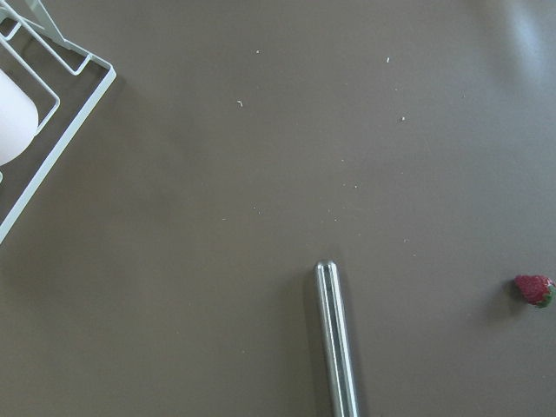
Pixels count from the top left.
**Find the real distance, not the image one, between the spot at pixel column 107, row 308 and the spot at pixel column 10, row 136. Answer in millimeters. Roughly is fine. Write numbers in words.**
one hundred sixty-four millimetres

**Would the spot at pixel column 10, row 136 be farther from the viewpoint than the spot at pixel column 432, row 115? (yes/no)**
no

**ok so the spot at pixel column 107, row 308 and the spot at pixel column 400, row 136, which one is further away from the camera in this shot**
the spot at pixel column 400, row 136

**Work out how far the spot at pixel column 400, row 136 is from the spot at pixel column 309, row 155. Answer in millimeters. Roughly is fine. Write numbers in words.**
one hundred three millimetres

**Is the spot at pixel column 453, row 313 in excess of 900 millimetres from the lens? (yes/no)**
no

